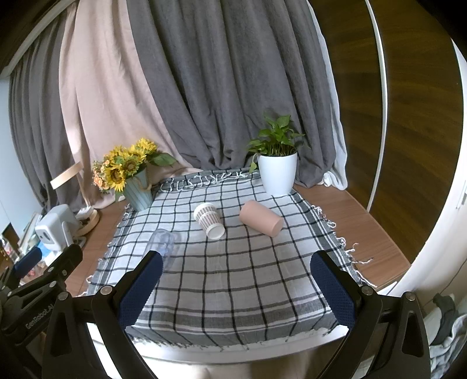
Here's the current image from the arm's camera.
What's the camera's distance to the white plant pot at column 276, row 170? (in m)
0.56 m or so.
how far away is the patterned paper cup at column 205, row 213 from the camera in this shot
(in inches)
The patterned paper cup at column 205, row 213 sits about 19 in away.
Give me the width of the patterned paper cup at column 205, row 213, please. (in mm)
Just about 54 mm.
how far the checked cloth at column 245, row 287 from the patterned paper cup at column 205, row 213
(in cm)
I get 23 cm.
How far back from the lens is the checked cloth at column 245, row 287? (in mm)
350 mm.
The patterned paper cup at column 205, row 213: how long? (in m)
Roughly 0.11 m at its longest.
